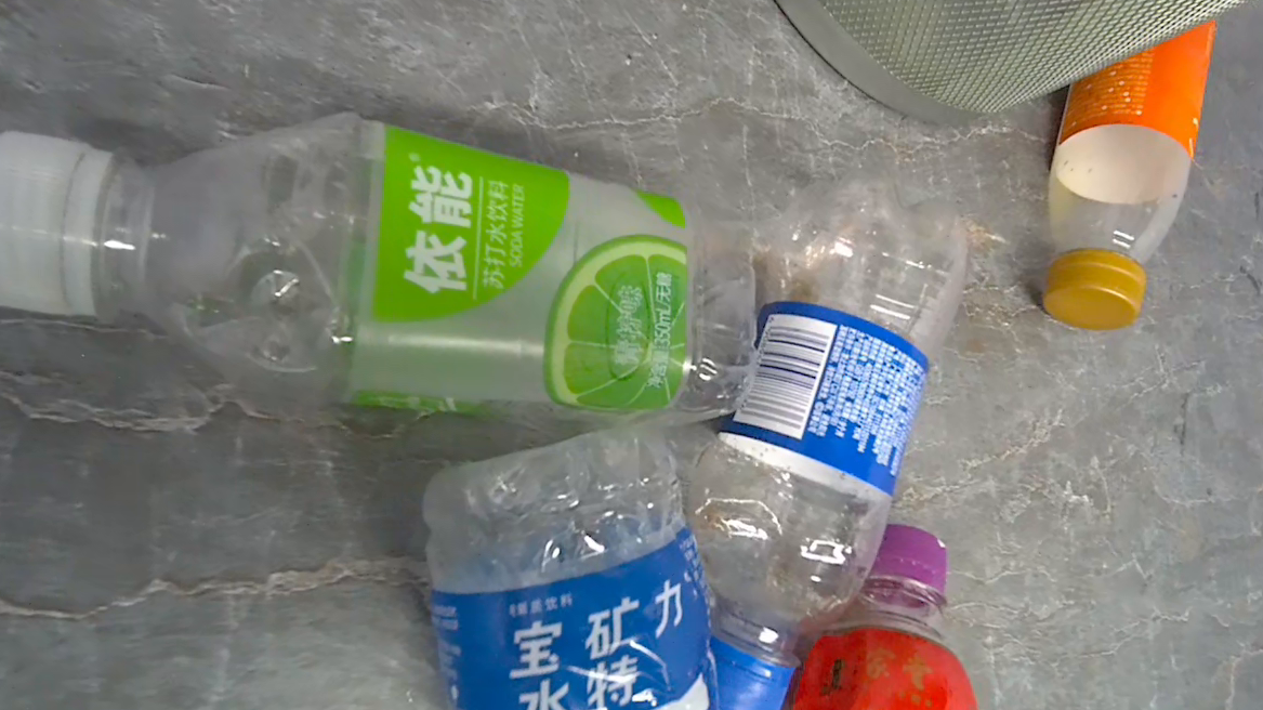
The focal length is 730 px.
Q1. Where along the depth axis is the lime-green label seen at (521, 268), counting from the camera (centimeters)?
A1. The depth is 16.5 centimeters.

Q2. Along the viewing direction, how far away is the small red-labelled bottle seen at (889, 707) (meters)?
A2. The small red-labelled bottle seen at (889, 707) sits about 0.217 meters away.

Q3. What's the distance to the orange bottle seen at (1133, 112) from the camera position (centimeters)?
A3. That's 32.9 centimeters.

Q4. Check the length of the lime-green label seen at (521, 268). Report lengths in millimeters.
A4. Best guess, 76 millimeters.

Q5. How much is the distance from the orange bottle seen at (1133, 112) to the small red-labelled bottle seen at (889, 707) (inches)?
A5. I'd say 10.5 inches.

